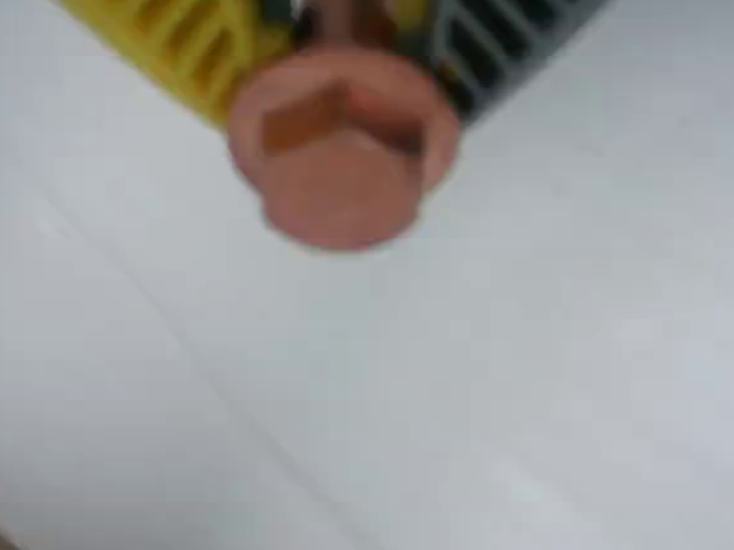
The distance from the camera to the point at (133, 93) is 11 in.
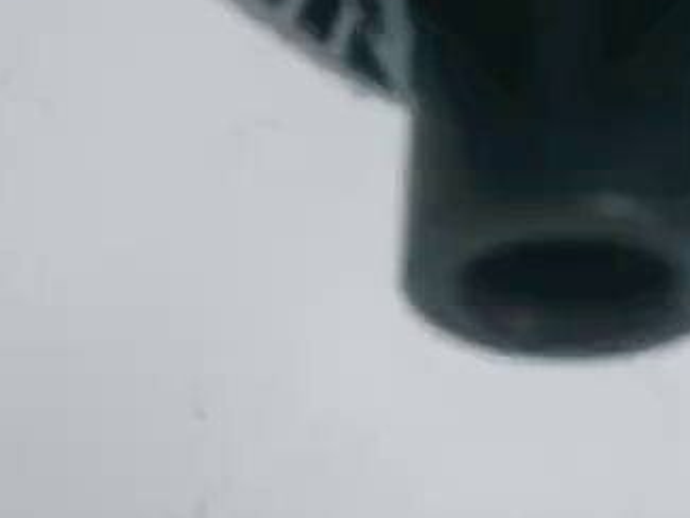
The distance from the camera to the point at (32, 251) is 8 in.
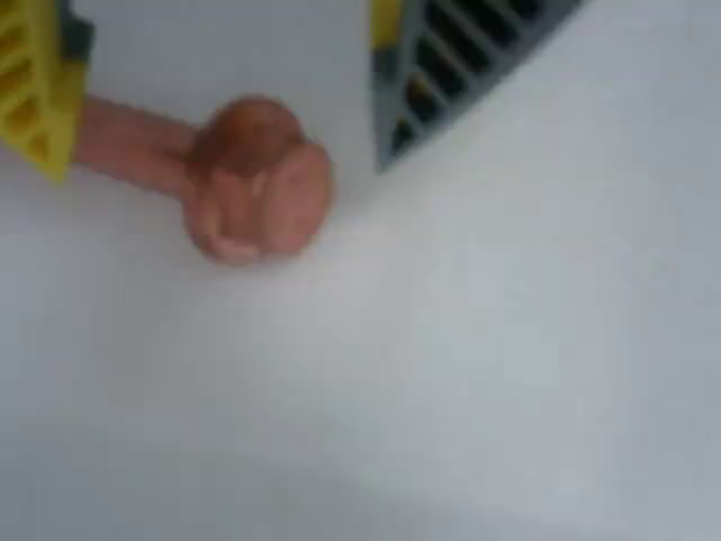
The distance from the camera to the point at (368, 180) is 6 in.
